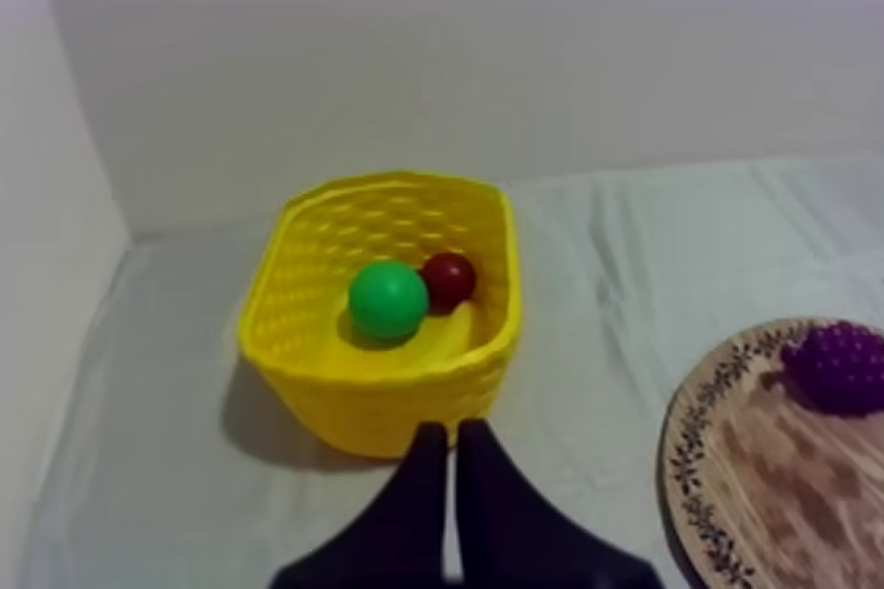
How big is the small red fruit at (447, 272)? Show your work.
Real size ≈ 4.8 cm
Opposite edges: (442, 253), (457, 306)
Size in pixels = √((457 - 442)² + (306 - 253)²) = 55 px
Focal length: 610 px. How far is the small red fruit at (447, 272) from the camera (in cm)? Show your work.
Depth = focal length × real size / size in pixels = 610 × 4.8 / 55 = 53.2 cm
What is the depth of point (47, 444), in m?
0.481
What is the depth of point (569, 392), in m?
0.464
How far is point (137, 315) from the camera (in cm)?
61.3
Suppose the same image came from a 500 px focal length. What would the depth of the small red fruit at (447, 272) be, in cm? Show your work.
Depth = focal length × real size / size in pixels = 500 × 4.8 / 55 = 43.6 cm
